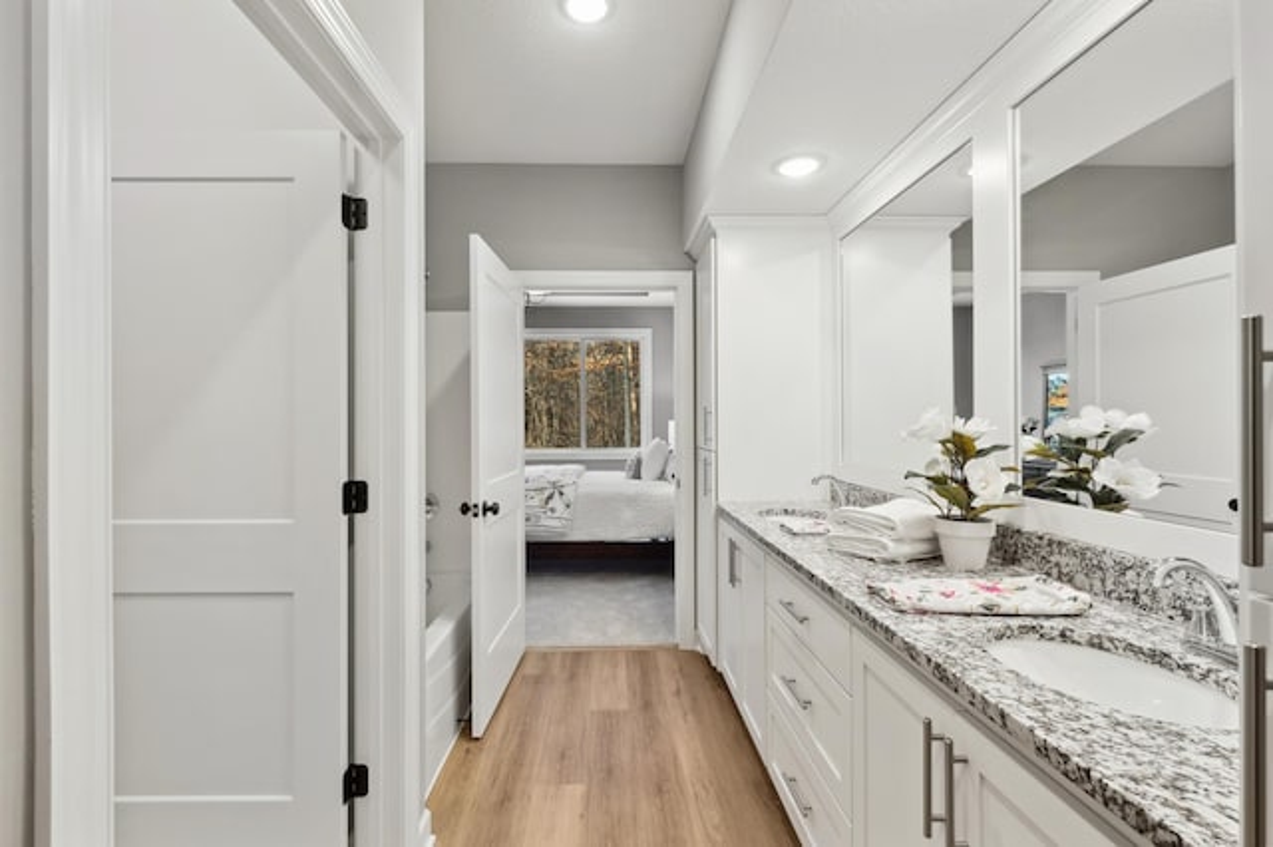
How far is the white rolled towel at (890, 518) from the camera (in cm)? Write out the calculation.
Edge pixels: (830, 518), (936, 518)
Physical span ≈ 28.7 cm
Apparent span = 936 - 830 = 106 px
Focal length ≈ 620 px
Distance from the camera = focal length * physical span / apparent span = 620 * 28.7 / 106 = 167.9 cm
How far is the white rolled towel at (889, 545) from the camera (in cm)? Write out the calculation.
Edge pixels: (827, 542), (939, 553)
Physical span ≈ 30.0 cm
Apparent span = sqrt((939 - 827)^2 + (553 - 542)^2) = 113 px
Distance from the camera = focal length * physical span / apparent span = 620 * 30.0 / 113 = 164.6 cm
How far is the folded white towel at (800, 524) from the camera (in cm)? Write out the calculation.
Edge pixels: (778, 525), (829, 527)
Physical span ≈ 17.6 cm
Apparent span = sqrt((829 - 778)^2 + (527 - 525)^2) = 51 px
Distance from the camera = focal length * physical span / apparent span = 620 * 17.6 / 51 = 214.0 cm
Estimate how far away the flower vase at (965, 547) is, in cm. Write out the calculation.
Edge pixels: (936, 534), (996, 534)
Physical span ≈ 14.8 cm
Apparent span = 996 - 936 = 60 px
Distance from the camera = focal length * physical span / apparent span = 620 * 14.8 / 60 = 152.9 cm
